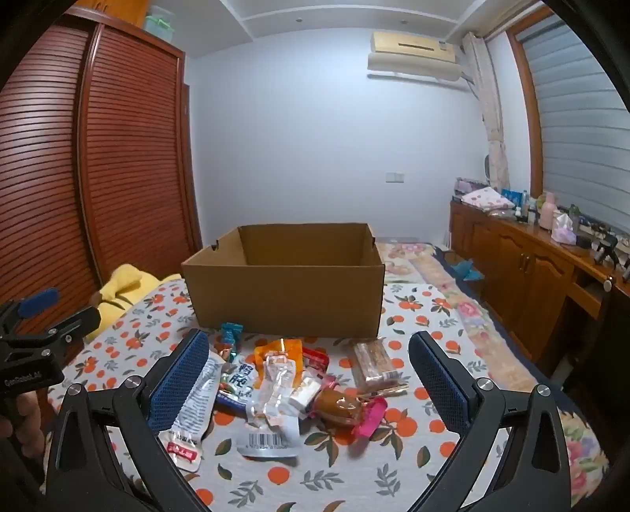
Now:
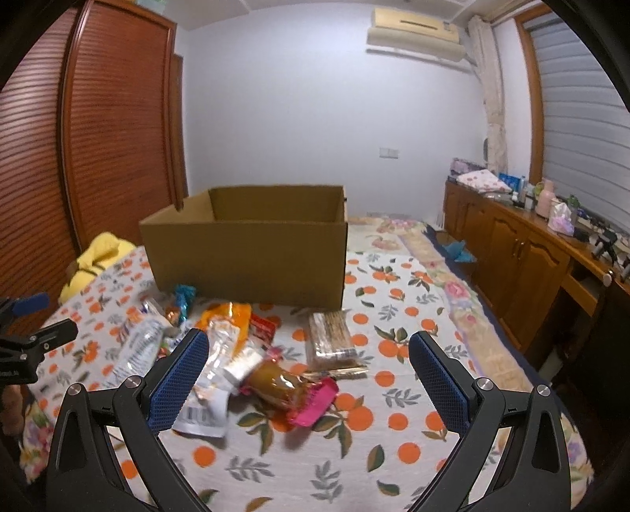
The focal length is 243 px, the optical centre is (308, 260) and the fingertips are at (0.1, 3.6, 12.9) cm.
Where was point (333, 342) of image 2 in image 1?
[378, 367]
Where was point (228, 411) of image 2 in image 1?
[299, 434]
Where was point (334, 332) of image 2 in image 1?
[377, 358]
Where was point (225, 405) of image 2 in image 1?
[298, 429]
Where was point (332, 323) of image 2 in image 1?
[374, 351]
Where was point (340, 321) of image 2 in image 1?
[380, 348]
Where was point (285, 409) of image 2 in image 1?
[349, 425]
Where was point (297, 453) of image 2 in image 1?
[360, 461]
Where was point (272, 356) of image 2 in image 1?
[328, 383]
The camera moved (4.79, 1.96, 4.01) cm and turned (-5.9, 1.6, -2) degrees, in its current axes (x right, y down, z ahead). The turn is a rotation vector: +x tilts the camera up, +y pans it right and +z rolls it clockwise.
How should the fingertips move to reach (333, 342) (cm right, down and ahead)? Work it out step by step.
Same point in image 1: (378, 367)
Lens distortion: too large to triangulate
Depth by eye: about 24.3 cm
Right of the camera: about 2.6 cm
Down from the camera: about 8.5 cm
From the fingertips = (right, down, depth) - fingertips = (2.6, 8.5, 24.3) - (0.1, 3.6, 12.9) = (2.5, 4.9, 11.4) cm
Is that point where the fingertips would close? no
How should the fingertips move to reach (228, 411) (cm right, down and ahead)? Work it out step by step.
Same point in image 1: (299, 434)
Lens distortion: too large to triangulate
Depth by eye: about 18.4 cm
Right of the camera: about -7.4 cm
Down from the camera: about 13.9 cm
From the fingertips = (right, down, depth) - fingertips = (-7.4, 13.9, 18.4) - (0.1, 3.6, 12.9) = (-7.5, 10.3, 5.5) cm
Is that point where the fingertips would close? no
